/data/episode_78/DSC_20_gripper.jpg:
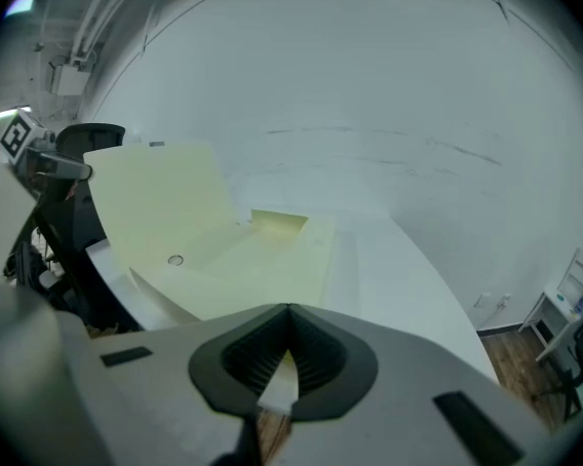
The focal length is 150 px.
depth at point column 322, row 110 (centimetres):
47.2
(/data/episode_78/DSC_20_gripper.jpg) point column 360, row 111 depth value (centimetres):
43.5
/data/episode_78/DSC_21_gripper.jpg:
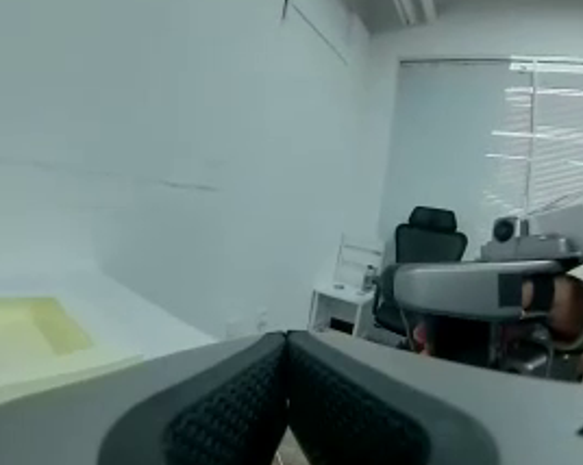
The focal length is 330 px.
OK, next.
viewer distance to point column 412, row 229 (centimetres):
236.8
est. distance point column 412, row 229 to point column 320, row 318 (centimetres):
98.4
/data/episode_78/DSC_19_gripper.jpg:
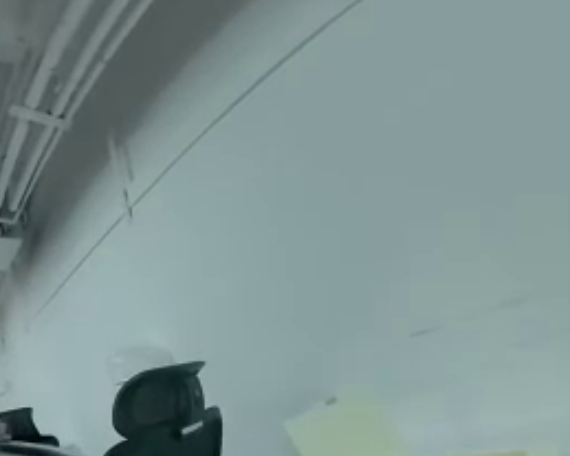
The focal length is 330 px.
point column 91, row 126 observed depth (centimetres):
226.1
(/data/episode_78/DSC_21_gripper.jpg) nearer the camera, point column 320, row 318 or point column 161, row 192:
point column 161, row 192
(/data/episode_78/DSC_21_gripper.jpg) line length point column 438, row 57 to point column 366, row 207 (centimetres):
136.6
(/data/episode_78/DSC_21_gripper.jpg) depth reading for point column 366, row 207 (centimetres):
262.6
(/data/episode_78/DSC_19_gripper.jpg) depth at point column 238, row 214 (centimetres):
134.8
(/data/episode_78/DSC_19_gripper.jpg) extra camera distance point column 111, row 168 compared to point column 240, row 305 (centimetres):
72.2
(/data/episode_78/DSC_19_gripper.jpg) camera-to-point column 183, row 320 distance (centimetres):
143.8
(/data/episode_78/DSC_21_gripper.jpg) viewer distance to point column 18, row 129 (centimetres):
67.4
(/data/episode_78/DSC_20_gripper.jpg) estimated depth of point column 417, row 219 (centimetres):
51.4
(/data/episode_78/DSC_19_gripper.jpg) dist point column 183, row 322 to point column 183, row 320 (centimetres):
1.0
